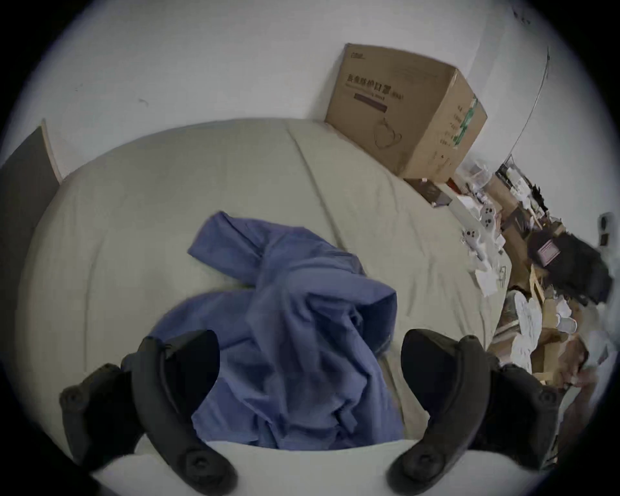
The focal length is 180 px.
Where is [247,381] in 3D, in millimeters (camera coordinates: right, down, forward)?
(-71, 151, 165)

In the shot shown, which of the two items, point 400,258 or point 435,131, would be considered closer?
point 400,258

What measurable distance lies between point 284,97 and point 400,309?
974 millimetres

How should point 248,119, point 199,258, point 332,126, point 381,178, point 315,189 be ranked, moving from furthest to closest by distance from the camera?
point 332,126 → point 248,119 → point 381,178 → point 315,189 → point 199,258

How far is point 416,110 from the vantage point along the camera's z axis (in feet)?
1.469

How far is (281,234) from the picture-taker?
0.282 m

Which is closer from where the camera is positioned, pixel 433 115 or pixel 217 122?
pixel 433 115

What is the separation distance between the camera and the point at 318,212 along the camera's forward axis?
0.375 metres

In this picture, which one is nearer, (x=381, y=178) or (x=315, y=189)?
(x=315, y=189)

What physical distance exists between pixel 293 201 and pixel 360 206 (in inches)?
6.39

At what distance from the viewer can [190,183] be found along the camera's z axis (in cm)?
34.7

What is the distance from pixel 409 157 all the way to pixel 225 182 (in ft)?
1.997

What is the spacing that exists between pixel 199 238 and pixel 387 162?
2.290 feet

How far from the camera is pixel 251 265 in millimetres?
257

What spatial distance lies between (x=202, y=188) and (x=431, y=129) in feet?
2.348

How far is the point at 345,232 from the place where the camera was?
358 millimetres

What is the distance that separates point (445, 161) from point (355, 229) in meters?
0.702

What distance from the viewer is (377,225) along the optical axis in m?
0.398

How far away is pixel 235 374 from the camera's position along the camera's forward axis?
16.5cm

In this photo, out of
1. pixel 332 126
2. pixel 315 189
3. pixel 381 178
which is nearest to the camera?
pixel 315 189

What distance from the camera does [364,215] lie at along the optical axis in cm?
40.5

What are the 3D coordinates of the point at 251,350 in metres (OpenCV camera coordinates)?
(-0.068, 0.117, 0.184)

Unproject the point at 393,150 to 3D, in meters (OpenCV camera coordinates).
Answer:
(0.323, -0.380, 0.599)
